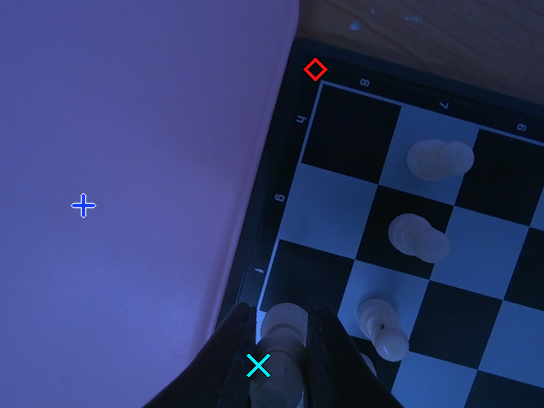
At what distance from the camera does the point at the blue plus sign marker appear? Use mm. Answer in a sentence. The point at the blue plus sign marker sits about 162 millimeters away.
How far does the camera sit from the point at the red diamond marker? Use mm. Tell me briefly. 136 millimeters or so.
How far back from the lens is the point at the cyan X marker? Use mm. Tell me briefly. 83 millimeters, roughly.
